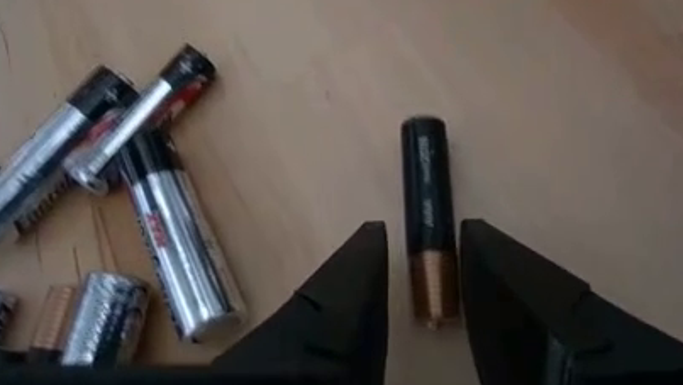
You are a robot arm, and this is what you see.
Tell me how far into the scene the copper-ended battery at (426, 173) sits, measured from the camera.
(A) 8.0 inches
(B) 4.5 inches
(B) 4.5 inches
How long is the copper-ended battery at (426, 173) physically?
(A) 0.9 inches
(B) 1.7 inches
(B) 1.7 inches
